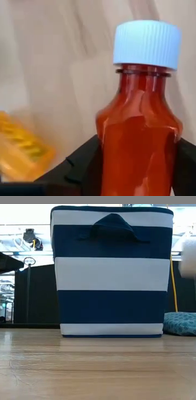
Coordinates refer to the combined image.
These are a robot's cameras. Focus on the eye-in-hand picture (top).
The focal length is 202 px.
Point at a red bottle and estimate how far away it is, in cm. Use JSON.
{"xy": [139, 144], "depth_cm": 7.8}
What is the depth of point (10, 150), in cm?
16.4
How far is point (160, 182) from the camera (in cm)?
8.1
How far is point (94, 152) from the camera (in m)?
0.080
